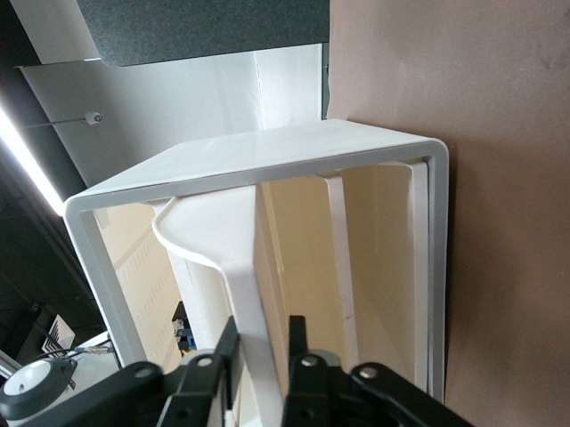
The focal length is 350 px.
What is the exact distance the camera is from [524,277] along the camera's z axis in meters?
0.204

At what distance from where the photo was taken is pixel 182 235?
0.595ft

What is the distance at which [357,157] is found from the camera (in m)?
0.252

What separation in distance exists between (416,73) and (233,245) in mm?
246

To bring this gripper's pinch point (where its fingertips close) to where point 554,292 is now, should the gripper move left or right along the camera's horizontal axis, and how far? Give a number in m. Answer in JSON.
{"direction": "right", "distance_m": 0.153}

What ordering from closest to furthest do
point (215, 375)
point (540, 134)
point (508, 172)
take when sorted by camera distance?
point (215, 375)
point (540, 134)
point (508, 172)

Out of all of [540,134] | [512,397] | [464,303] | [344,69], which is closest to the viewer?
[540,134]

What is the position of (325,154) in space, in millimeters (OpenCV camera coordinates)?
(28, -47, 256)

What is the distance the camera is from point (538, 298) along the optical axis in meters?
0.195

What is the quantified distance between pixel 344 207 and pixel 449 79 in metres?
0.123

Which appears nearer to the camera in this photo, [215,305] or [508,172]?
[508,172]

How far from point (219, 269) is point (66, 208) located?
0.575 ft

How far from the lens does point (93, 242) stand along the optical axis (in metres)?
0.263

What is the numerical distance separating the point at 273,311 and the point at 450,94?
0.209 meters

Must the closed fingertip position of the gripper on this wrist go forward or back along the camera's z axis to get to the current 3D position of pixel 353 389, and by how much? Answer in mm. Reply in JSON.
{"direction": "back", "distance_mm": 55}

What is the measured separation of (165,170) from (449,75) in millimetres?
244

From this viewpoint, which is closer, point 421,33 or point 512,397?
point 512,397

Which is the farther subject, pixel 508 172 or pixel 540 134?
pixel 508 172

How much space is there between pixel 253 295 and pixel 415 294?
0.218 metres

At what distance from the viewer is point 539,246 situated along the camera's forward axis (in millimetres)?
189

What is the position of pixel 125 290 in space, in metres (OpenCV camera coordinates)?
(-0.145, 0.065, 0.307)

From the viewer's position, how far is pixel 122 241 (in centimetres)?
31.7

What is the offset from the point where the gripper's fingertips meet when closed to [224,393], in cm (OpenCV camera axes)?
(-1.1, -0.2, -4.7)

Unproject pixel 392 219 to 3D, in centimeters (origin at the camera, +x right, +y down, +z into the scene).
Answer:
(9.9, 0.2, 32.7)

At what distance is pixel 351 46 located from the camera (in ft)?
1.606

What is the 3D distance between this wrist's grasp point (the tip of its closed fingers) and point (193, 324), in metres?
0.138

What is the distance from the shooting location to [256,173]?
0.251 m
